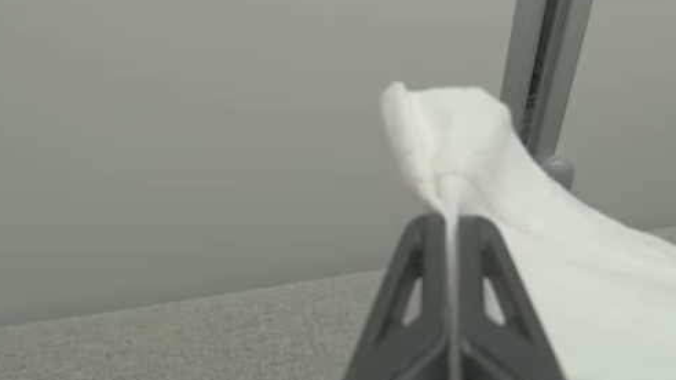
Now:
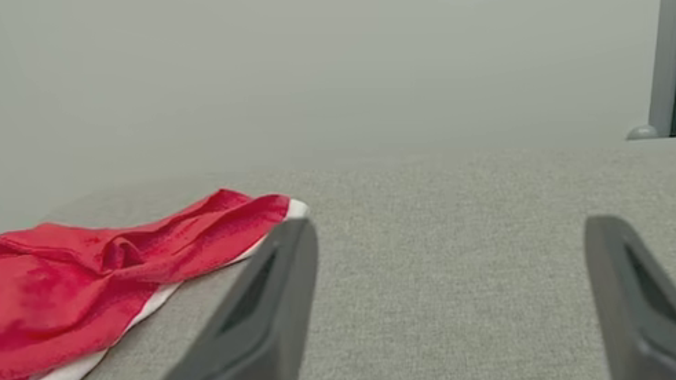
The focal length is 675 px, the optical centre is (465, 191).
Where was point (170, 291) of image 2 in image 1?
out of view
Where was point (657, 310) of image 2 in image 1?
on the gripper
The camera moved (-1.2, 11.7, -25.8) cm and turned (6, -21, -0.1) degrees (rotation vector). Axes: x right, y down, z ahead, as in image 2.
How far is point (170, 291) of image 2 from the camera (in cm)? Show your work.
Match in image 1: out of view, so can't triangulate
Depth ≈ 36.9 cm
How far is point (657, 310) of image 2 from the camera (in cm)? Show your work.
Match in image 1: it moves with the camera, so can't triangulate
Depth ≈ 8.8 cm
